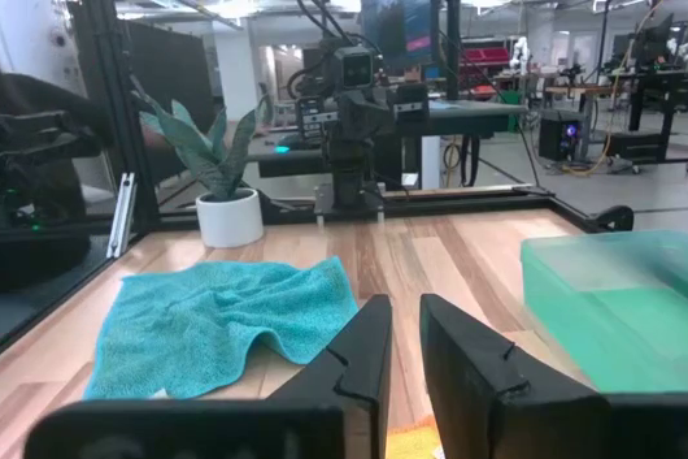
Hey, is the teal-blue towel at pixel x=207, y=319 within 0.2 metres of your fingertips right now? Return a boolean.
False
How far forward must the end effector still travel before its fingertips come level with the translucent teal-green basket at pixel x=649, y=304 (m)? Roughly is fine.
0.28
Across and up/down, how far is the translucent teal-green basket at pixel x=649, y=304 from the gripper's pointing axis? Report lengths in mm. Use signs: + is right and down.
(+285, +162)
